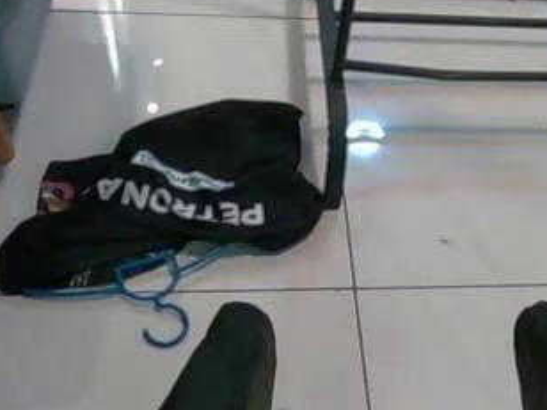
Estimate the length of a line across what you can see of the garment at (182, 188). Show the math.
Real size ≈ 33.7 cm
Opposite edges: (28, 218), (296, 166)
Size in pixels = sqrt((296 - 28)^2 + (218 - 166)^2) = 273 px
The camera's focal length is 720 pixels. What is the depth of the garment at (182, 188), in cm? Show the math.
Distance = focal length * real size / size in pixels = 720 * 33.7 / 273 = 88.9 cm
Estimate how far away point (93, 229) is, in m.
0.858
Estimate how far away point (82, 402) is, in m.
0.764
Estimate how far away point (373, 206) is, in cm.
96.0
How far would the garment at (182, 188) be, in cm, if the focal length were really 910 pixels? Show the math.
Distance = focal length * real size / size in pixels = 910 * 33.7 / 273 = 112.3 cm
